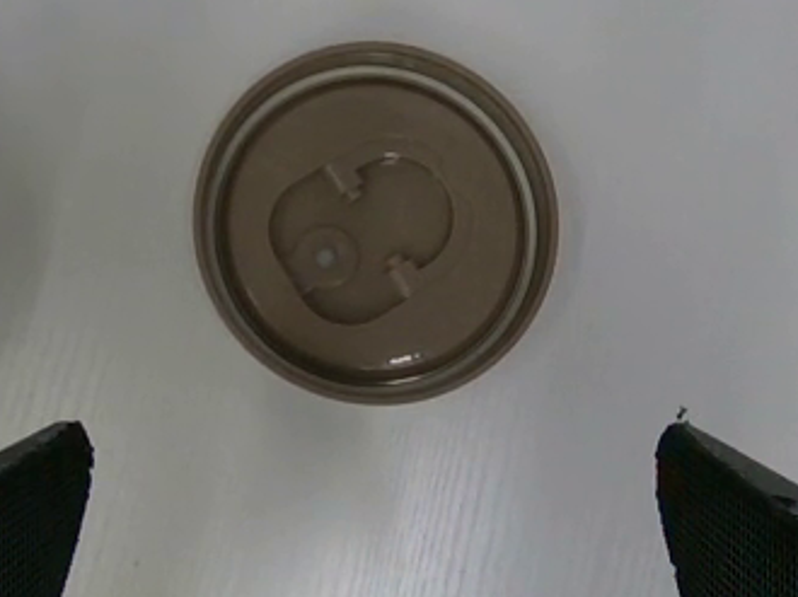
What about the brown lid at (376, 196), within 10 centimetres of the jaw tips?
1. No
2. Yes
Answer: 1. No
